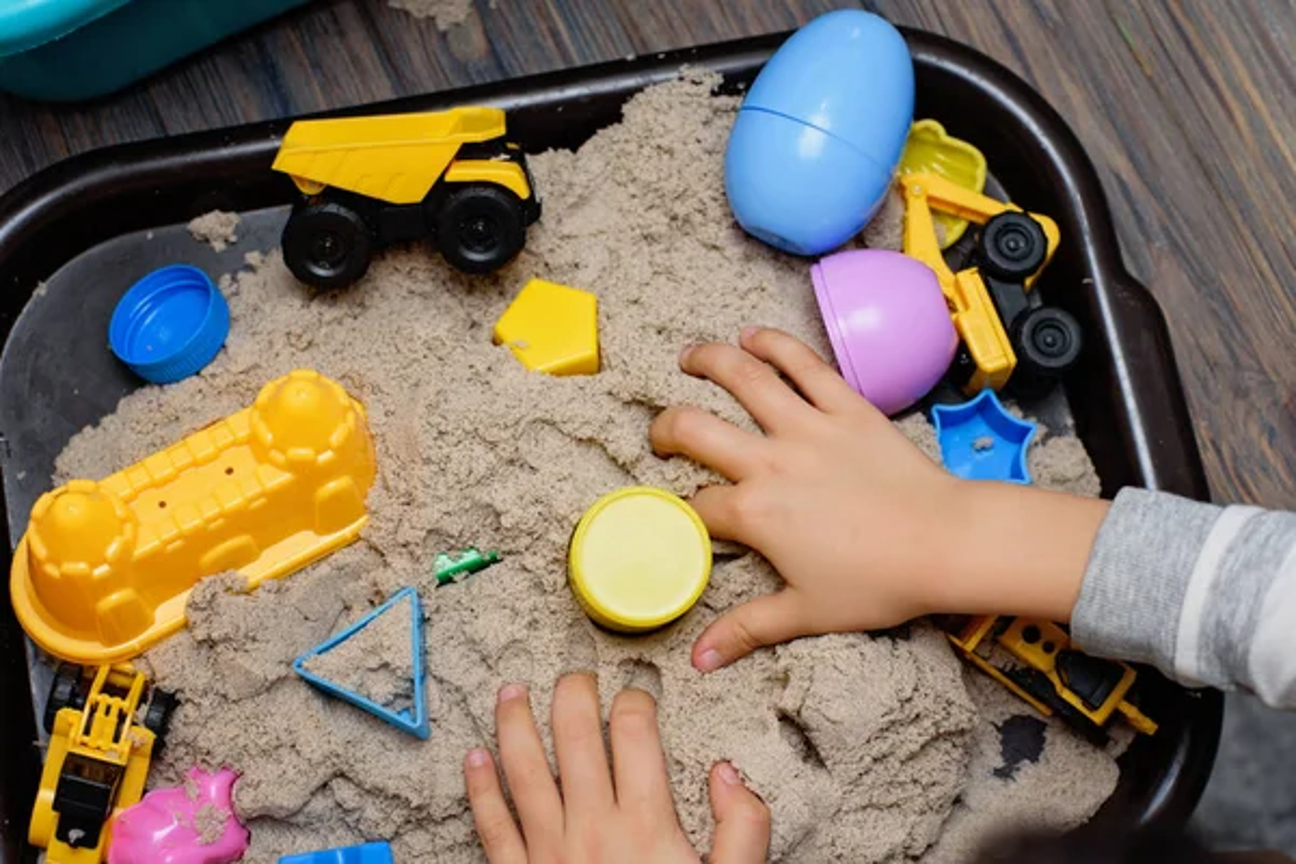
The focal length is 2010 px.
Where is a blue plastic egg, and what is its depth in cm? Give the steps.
Pixel: (821, 132)
Endpoints: (772, 245), (873, 16)
Span in pixels = √((873 − 772)² + (245 − 16)²) = 250 px
Physical span ≈ 8.9 cm
Distance from the camera = focal length × physical span / span in pixels = 2010 × 8.9 / 250 = 71.6 cm
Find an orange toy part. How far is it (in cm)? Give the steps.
Pixel: (195, 521)
Endpoints: (18, 616), (368, 430)
Span in pixels = √((368 − 18)² + (616 − 430)²) = 396 px
Physical span ≈ 13.8 cm
Distance from the camera = focal length × physical span / span in pixels = 2010 × 13.8 / 396 = 70.0 cm
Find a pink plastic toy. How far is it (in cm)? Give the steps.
Pixel: (886, 325)
Endpoints: (849, 251), (921, 398)
Span in pixels = √((921 − 849)² + (398 − 251)²) = 164 px
Physical span ≈ 5.8 cm
Distance from the camera = focal length × physical span / span in pixels = 2010 × 5.8 / 164 = 71.1 cm
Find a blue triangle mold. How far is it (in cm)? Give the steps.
Pixel: (363, 703)
Endpoints: (359, 621), (424, 739)
Span in pixels = √((424 − 359)² + (739 − 621)²) = 135 px
Physical span ≈ 4.7 cm
Distance from the camera = focal length × physical span / span in pixels = 2010 × 4.7 / 135 = 70.0 cm
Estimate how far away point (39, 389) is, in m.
0.77
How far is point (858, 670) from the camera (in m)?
0.69
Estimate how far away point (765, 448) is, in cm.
70.1
